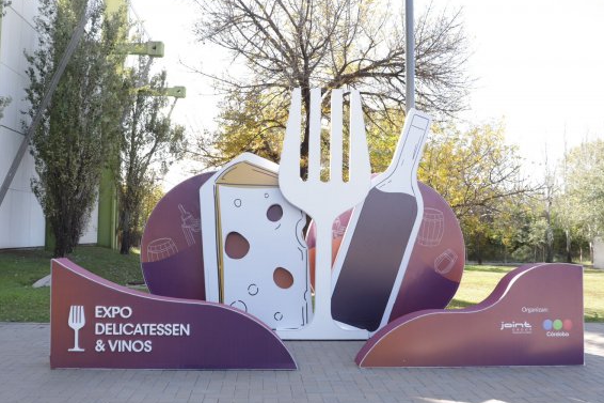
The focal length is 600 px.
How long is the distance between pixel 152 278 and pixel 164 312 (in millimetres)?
1932

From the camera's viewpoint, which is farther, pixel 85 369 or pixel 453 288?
pixel 453 288

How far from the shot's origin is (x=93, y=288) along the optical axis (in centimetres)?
696

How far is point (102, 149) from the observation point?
779 inches

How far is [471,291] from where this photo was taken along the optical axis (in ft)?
56.8

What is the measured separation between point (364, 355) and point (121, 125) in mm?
18660

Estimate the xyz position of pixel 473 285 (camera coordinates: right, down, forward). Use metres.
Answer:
(5.54, 2.73, 19.48)

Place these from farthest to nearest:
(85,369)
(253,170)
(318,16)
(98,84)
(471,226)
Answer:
(471,226) > (98,84) > (318,16) > (253,170) > (85,369)

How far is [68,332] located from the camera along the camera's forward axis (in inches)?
272

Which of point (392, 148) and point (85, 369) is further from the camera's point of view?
point (392, 148)

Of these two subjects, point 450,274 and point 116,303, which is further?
point 450,274

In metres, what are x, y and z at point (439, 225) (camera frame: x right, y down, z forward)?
(2.09, 0.36, 9.19)

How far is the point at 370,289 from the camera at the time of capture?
9085 mm

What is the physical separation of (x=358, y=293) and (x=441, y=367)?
6.99 feet

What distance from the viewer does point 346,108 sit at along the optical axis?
57.1 ft

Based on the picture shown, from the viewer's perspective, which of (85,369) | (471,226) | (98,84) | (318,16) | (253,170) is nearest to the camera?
(85,369)

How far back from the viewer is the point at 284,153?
8.74 meters

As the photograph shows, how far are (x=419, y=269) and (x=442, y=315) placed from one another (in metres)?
1.87

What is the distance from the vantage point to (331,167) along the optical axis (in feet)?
29.0

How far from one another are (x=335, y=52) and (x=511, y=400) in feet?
39.8

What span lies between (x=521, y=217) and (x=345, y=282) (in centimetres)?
2310

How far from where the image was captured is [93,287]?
696 centimetres

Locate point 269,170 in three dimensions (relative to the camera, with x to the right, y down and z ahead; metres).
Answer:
(-0.48, -0.46, 8.88)
